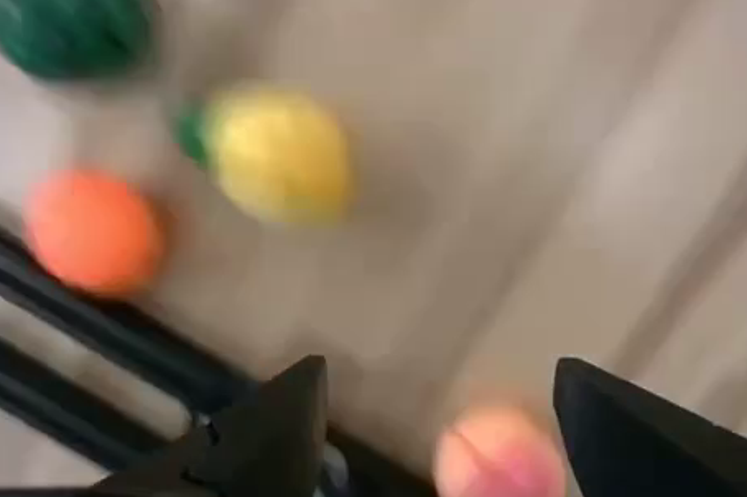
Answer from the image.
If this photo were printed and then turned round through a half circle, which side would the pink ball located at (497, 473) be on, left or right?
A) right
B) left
B) left
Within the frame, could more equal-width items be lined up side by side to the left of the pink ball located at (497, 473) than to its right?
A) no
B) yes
B) yes
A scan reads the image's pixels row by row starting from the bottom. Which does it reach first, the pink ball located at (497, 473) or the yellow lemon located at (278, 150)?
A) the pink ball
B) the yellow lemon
A) the pink ball
